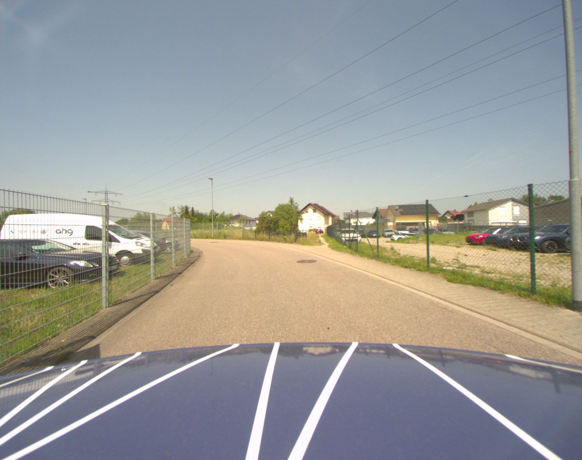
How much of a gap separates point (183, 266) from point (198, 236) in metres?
21.6

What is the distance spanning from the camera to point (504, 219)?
53802mm

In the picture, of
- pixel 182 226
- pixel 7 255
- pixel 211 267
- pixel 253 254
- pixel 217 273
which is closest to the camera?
pixel 7 255

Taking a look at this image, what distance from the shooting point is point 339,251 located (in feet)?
44.3

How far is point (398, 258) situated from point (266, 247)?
29.1ft

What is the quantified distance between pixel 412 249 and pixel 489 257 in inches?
182

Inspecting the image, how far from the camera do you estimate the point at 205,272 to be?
28.6 ft

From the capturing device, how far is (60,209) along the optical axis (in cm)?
326

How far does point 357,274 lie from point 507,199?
65177 mm

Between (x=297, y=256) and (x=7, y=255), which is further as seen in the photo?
(x=297, y=256)

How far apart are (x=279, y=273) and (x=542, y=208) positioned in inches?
1988

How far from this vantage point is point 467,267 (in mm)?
10725

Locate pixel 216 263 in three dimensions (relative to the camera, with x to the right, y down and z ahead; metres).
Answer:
(-3.60, 1.61, 10.91)

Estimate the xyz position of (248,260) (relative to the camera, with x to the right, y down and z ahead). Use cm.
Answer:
(-213, 151, 1136)

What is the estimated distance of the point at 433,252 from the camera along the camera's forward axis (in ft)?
52.0

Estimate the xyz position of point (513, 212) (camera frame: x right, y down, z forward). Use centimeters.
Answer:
(4826, -390, 5355)

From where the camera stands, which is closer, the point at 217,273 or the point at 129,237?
the point at 129,237

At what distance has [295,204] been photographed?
233 ft

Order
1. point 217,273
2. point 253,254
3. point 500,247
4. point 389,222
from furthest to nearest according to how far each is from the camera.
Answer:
point 389,222
point 500,247
point 253,254
point 217,273

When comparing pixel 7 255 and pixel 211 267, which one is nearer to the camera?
pixel 7 255

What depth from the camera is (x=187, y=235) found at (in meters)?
12.4

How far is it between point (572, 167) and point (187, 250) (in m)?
13.5

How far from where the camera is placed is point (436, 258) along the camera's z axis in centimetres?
1379
